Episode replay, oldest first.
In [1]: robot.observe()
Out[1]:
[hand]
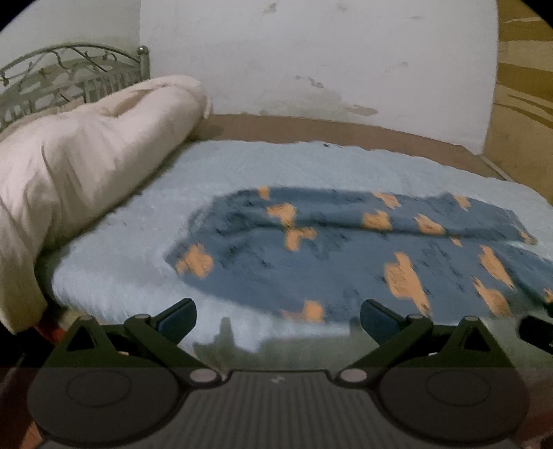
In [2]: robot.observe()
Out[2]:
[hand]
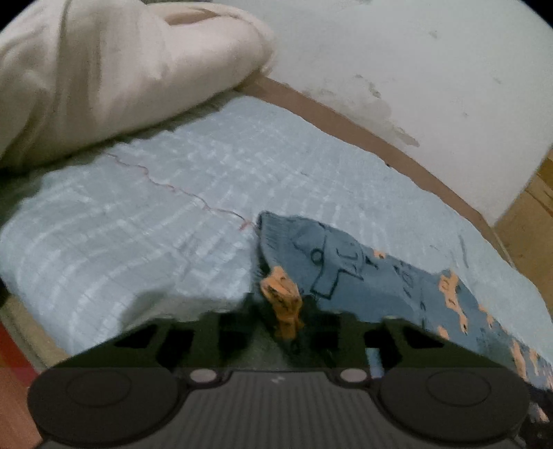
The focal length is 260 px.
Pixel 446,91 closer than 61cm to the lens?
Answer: nope
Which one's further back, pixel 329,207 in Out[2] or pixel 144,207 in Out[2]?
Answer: Pixel 329,207 in Out[2] is more distant.
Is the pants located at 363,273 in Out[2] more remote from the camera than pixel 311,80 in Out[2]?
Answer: nope
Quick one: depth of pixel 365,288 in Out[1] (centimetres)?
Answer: I'd estimate 25cm.
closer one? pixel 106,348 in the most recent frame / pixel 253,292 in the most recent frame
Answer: Going with pixel 106,348 in the most recent frame.
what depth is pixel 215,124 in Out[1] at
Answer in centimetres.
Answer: About 123cm from the camera.
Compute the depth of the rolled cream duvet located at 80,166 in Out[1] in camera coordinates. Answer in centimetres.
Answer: About 33cm.
